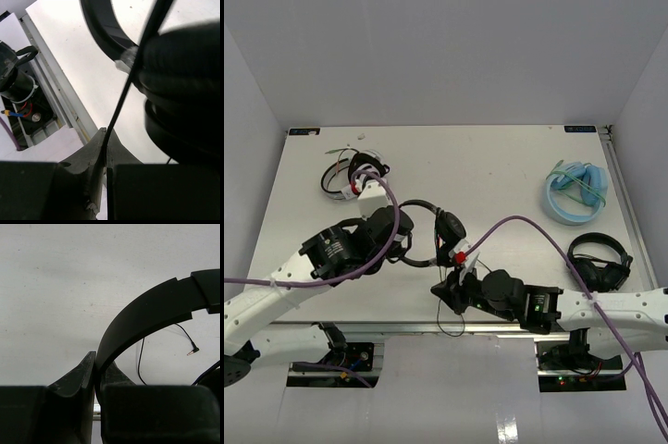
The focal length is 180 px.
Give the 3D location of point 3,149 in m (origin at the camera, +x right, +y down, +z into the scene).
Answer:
(-0.216, 0.080, 0.367)

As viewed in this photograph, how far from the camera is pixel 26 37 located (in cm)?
47.7

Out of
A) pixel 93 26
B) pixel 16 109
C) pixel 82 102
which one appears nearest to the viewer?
pixel 93 26

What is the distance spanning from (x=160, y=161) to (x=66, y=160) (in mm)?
215

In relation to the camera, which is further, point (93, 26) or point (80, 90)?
point (80, 90)

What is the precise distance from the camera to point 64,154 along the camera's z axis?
319 mm

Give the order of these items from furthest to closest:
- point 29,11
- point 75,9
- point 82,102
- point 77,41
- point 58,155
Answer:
point 29,11
point 75,9
point 77,41
point 82,102
point 58,155

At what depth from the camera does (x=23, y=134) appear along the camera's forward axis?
0.36 m

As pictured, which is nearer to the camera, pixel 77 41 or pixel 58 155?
pixel 58 155

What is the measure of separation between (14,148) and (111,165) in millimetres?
349

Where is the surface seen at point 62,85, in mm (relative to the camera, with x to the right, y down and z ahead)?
(-103, -53, 391)

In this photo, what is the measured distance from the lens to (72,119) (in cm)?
35.3

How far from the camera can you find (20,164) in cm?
3.4

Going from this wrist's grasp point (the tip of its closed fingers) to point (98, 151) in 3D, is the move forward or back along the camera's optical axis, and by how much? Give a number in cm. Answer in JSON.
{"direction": "back", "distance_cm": 5.5}

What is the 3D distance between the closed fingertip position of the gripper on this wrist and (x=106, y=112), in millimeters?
177

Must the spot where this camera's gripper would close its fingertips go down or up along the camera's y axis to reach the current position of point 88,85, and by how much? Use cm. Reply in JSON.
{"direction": "up", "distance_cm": 6.9}

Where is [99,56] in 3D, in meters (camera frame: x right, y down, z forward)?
(-0.021, -0.112, 0.379)

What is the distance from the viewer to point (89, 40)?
0.41m

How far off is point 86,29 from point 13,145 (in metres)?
0.30

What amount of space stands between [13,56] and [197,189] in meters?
0.34

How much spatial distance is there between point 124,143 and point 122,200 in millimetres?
269

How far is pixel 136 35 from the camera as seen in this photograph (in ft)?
1.22

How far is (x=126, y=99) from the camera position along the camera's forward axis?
1.061ft

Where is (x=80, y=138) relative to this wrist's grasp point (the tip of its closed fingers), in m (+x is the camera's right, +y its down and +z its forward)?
(-0.051, 0.034, 0.176)

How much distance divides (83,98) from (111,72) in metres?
0.08

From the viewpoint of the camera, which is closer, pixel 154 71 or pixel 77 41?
pixel 154 71

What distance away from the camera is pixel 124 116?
12.31 inches
